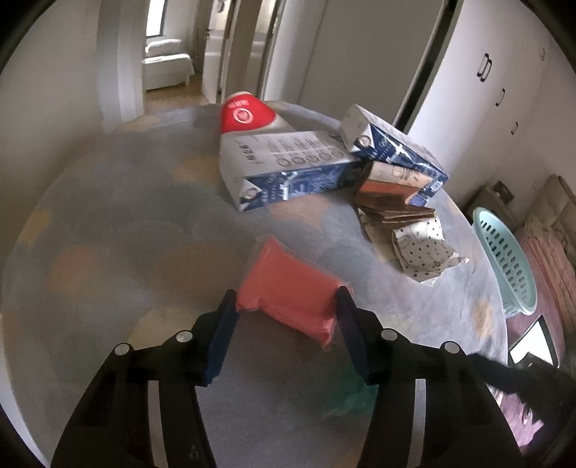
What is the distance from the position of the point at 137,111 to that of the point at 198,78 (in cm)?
202.9

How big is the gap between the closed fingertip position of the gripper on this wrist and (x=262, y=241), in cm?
4.7

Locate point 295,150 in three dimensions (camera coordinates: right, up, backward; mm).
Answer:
(6, 76, -179)

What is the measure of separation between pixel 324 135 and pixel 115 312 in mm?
234

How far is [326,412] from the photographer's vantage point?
9.9 centimetres

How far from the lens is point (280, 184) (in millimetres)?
169

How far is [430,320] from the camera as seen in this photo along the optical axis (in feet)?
0.498

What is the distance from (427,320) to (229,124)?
0.264m

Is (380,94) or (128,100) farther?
(128,100)

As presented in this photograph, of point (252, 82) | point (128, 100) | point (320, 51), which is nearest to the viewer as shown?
point (320, 51)

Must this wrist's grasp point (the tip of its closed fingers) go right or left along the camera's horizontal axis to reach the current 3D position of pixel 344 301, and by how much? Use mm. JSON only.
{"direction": "right", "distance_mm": 28}

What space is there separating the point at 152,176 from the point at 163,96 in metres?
3.277

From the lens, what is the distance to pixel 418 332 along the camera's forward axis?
0.143 meters

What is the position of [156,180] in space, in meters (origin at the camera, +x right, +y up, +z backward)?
(-0.119, 0.053, -0.171)

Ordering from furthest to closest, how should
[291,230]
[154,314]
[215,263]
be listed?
[291,230] > [215,263] > [154,314]

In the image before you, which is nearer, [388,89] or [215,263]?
[215,263]

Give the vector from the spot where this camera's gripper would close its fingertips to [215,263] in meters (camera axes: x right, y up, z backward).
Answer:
(-0.048, 0.018, -0.011)

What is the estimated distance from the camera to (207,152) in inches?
8.18

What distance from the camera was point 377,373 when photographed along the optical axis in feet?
0.202

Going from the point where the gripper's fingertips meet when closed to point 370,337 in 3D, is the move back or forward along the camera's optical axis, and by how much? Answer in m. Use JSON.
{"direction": "back", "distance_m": 0.056}

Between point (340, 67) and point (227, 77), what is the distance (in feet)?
5.097

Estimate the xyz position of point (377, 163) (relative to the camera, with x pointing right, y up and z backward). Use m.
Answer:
(0.077, 0.065, -0.174)

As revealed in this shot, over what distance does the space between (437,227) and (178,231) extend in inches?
9.95

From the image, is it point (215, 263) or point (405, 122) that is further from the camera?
point (405, 122)

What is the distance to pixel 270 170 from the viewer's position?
0.154 metres

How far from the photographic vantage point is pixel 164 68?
2171 mm

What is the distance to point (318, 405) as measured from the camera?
10.1 centimetres
